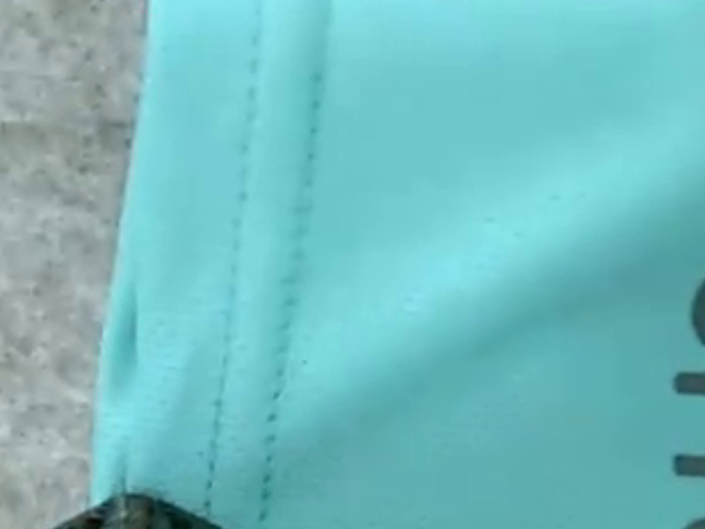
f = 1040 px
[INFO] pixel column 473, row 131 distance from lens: 115mm
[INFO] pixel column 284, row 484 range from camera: 112mm
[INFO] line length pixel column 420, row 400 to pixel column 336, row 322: 12mm
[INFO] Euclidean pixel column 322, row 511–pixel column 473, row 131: 44mm
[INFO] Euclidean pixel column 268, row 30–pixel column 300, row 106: 9mm
